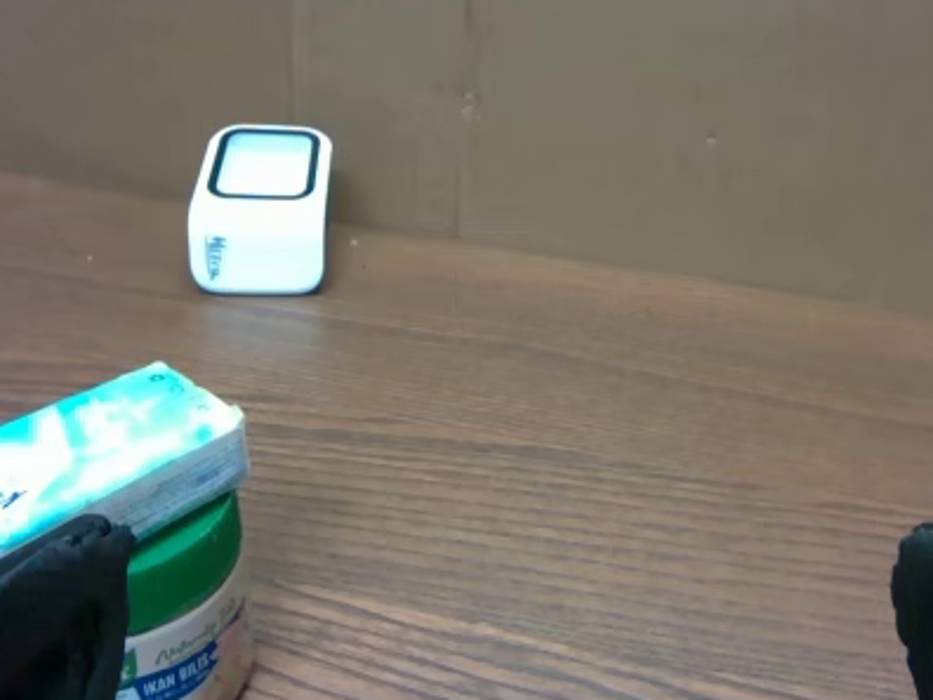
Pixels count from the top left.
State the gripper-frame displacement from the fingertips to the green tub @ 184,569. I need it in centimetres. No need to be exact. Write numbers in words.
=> ten centimetres left, ten centimetres down and nine centimetres forward
